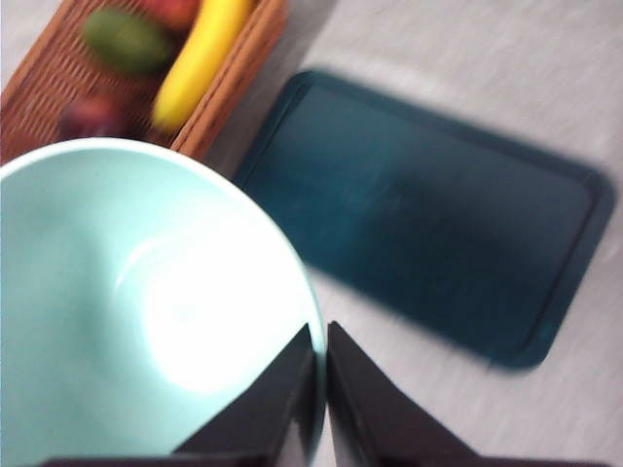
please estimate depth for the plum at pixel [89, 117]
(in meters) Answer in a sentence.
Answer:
The distance between the lens and the plum at pixel [89, 117] is 0.342m.
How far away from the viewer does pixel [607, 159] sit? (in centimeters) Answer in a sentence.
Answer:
Looking through the camera, pixel [607, 159] is about 31.1cm away.
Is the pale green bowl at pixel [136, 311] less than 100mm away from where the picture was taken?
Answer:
No.
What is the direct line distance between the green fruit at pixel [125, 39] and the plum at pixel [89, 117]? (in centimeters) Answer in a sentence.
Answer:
Measured in 3D, the distance from the green fruit at pixel [125, 39] to the plum at pixel [89, 117] is 7.4cm.
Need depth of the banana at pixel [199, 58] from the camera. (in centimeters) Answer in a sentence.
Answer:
Looking through the camera, the banana at pixel [199, 58] is about 33.9cm away.
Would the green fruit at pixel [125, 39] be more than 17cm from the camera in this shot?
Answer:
Yes.
